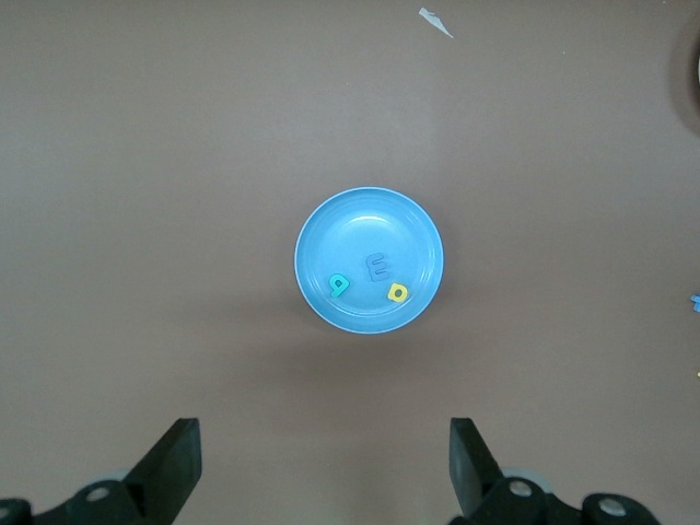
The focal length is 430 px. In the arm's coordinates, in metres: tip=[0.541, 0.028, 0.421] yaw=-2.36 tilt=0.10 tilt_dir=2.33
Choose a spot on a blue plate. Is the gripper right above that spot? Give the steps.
Blue plate: pixel (368, 256)
Going straight down, the gripper lands at: (346, 256)
Error right in the image ≈ 0.029 m
Error up in the image ≈ -0.001 m
Image right, in the arm's axes = (cos(yaw), sin(yaw)) = (cos(-2.36), sin(-2.36)) = (-0.710, -0.704)
Image up, in the arm's axes = (-sin(yaw), cos(yaw)) = (0.704, -0.710)
Move = error right × image right + error up × image up = 0.029 × (-0.710, -0.704) + (-0.001) × (0.704, -0.710) = (-0.021, -0.020) m
New position = tip + move = (0.541, 0.028) + (-0.021, -0.020) = (0.520, 0.008) m
Length of the move = √((-0.021)² + (-0.020)²) = 0.029 m
Lined up (within 0.02 m)? 0.029 ≥ 0.02, so no
